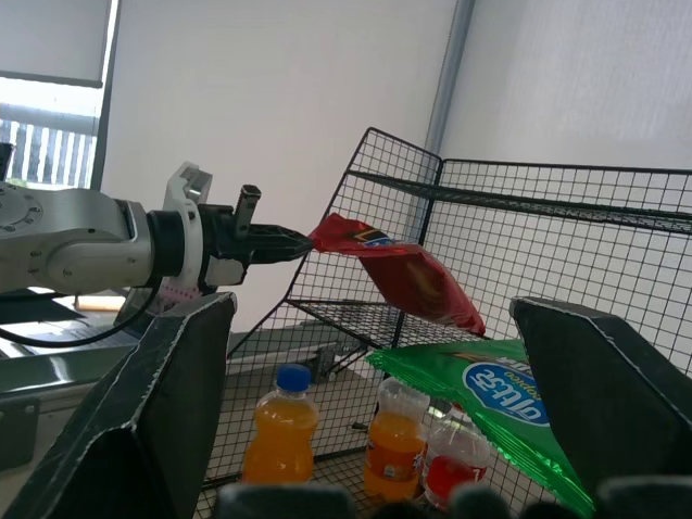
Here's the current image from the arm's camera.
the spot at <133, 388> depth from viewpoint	6cm
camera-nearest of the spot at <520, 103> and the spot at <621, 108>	the spot at <621, 108>
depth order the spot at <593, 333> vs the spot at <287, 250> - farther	the spot at <287, 250>
